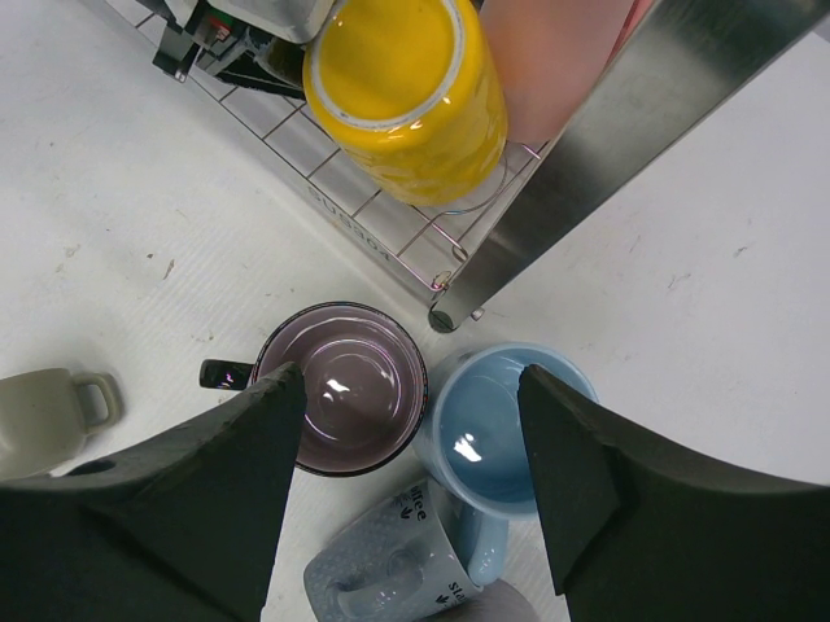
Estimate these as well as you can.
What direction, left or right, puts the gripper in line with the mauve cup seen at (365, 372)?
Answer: Left
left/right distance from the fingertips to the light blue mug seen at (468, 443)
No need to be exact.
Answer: Right: 0.03 m
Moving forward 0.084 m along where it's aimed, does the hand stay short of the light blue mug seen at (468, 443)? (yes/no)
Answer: No
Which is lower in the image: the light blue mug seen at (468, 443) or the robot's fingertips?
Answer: The light blue mug seen at (468, 443)
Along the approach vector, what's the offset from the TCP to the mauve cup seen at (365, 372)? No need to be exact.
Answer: 0.10 m
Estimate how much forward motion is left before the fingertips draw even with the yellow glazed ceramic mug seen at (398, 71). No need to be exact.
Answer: 0.14 m
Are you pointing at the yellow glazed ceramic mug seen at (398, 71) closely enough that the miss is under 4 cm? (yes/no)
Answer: Yes
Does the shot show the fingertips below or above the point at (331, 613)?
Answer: Above
